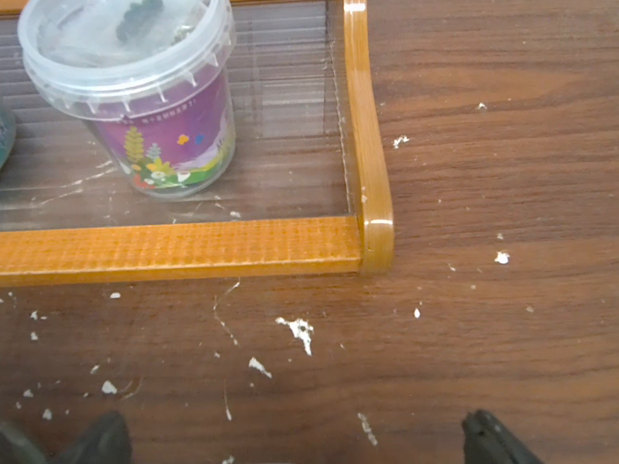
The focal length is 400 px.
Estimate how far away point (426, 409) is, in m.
0.145
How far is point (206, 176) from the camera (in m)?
0.172
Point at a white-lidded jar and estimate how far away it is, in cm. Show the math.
Position in the image: (127, 40)
Edge pixels: (28, 73), (225, 73)
Size in the image = 225 - 28 = 197 px
Actual size ≈ 6.0 cm
Depth = focal length · actual size / size in the image = 400 · 6.0 / 197 = 12.2 cm
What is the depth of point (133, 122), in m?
0.129
